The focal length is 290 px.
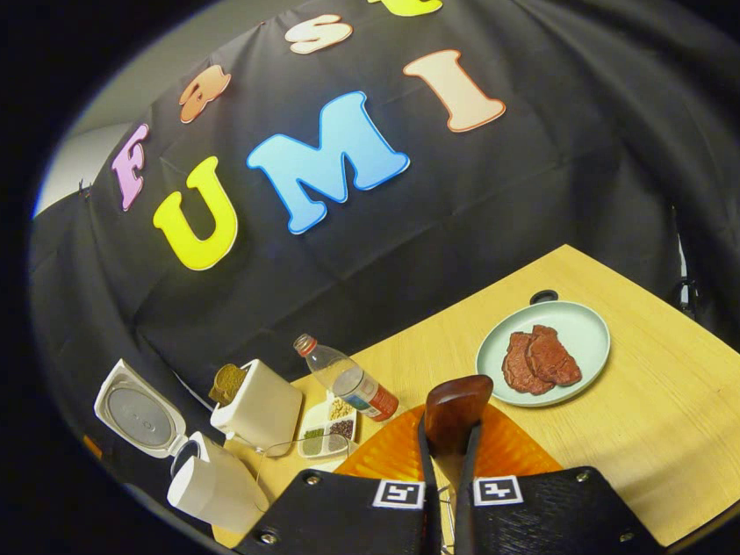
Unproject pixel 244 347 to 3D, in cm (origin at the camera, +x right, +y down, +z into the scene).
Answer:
(-42.9, 24.8, 84.9)

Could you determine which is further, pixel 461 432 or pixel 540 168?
pixel 540 168

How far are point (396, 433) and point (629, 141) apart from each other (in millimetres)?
832

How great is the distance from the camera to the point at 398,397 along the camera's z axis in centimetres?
45.9

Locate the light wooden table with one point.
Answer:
[671,420]

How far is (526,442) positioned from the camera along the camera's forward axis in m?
0.08

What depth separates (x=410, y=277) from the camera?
2.346 ft

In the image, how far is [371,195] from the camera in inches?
26.11

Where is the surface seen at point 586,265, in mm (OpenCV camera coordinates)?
(405, -29, 423)

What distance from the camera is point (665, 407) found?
0.446ft

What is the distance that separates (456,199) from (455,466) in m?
0.64

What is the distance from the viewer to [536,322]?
376mm

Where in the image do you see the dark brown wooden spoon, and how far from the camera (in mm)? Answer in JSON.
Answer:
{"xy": [456, 411], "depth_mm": 94}

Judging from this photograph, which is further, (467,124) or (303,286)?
(303,286)

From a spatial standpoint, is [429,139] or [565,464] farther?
[429,139]

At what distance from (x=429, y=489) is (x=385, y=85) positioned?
80.3 cm

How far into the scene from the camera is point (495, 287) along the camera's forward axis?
0.57 metres

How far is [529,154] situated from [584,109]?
0.793 ft

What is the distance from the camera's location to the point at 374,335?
789 millimetres
